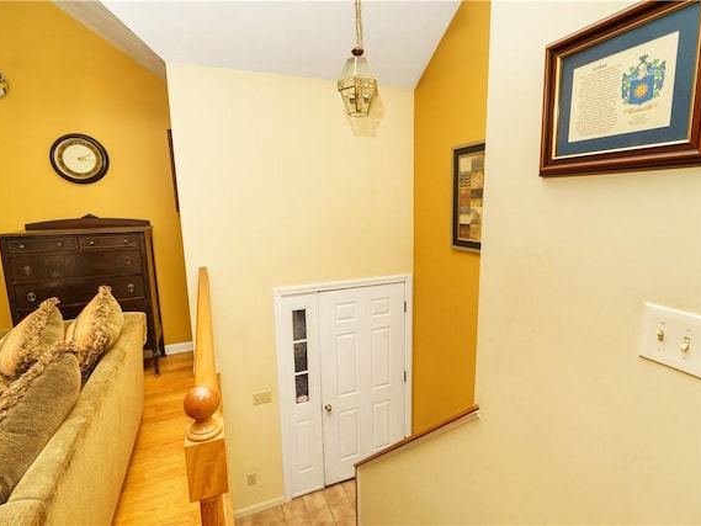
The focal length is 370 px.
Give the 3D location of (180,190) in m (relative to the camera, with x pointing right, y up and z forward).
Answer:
(-1.26, 0.54, 2.82)

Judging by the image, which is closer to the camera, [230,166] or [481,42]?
[481,42]

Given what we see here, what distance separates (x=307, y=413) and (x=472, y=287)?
192cm

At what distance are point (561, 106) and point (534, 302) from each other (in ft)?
1.71

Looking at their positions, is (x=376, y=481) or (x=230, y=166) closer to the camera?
(x=376, y=481)

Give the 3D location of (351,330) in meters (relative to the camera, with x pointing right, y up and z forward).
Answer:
(0.02, -0.64, 3.54)

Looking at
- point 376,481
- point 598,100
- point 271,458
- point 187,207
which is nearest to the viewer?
point 598,100

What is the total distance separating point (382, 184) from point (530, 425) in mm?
2612

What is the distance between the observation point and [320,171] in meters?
3.18

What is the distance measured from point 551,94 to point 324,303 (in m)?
2.68

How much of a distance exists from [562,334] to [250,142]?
8.65 ft

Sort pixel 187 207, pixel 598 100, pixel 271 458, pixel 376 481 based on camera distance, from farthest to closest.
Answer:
pixel 271 458 > pixel 187 207 > pixel 376 481 > pixel 598 100

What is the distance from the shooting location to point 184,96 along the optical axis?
2739 mm

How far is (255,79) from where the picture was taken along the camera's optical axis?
2.90 meters

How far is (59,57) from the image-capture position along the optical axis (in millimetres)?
3233

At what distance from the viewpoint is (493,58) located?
1.13 meters

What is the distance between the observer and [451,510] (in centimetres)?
147

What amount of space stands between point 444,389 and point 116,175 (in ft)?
11.6

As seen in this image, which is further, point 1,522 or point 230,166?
point 230,166

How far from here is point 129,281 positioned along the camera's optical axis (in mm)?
2824

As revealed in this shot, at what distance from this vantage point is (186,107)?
9.03 feet

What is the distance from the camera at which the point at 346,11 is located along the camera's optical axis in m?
2.49

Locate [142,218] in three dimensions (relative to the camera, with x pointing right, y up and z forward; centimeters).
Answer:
(-195, 42, 359)
